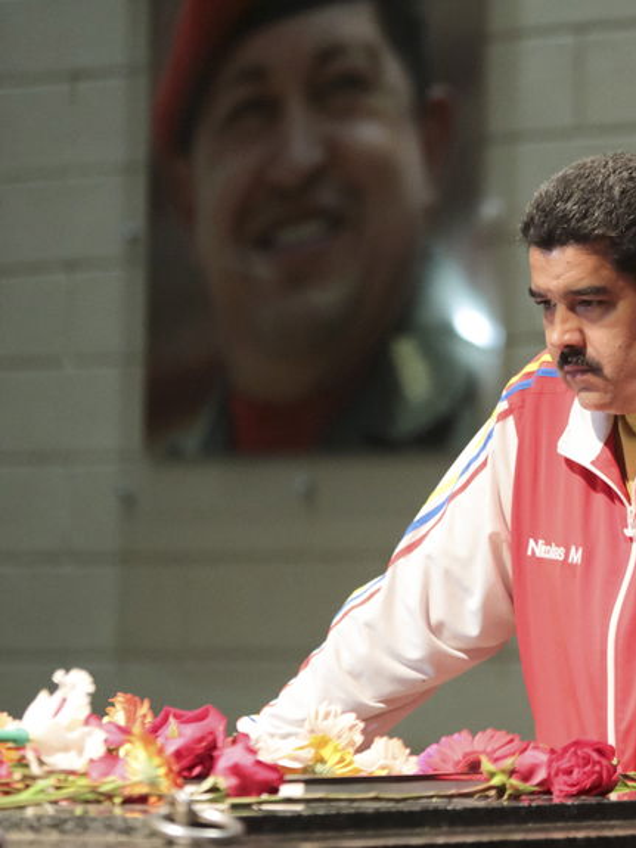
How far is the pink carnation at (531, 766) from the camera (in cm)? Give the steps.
Opposite edges: (535, 742), (535, 788)
Actual size ≈ 4.7 cm
Apparent size = 788 - 742 = 46 px
Focal length ≈ 3980 px
Distance from the camera = focal length × actual size / apparent size = 3980 × 4.7 / 46 = 406.7 cm
